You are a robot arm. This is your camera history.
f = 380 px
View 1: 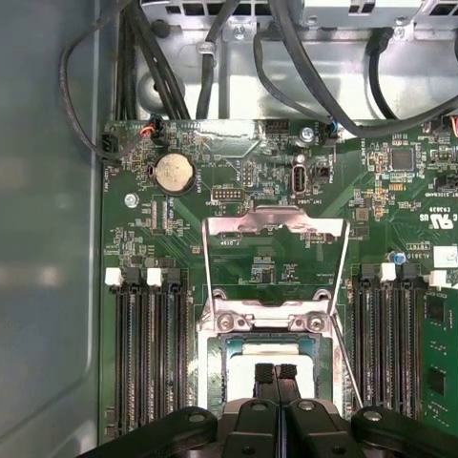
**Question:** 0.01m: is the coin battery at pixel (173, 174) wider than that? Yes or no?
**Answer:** yes

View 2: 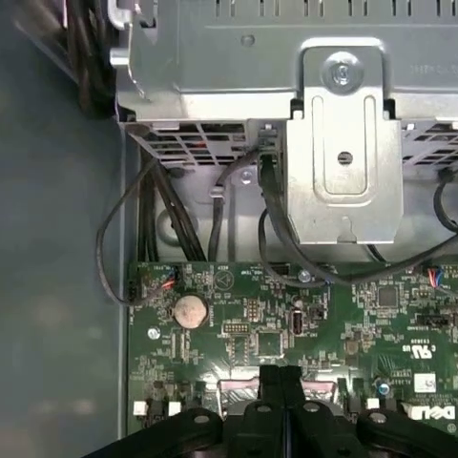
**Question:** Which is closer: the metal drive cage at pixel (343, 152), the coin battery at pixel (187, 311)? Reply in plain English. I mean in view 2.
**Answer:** The closer one is the metal drive cage.

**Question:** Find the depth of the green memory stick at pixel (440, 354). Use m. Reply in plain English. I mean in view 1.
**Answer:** About 0.179m from the camera.

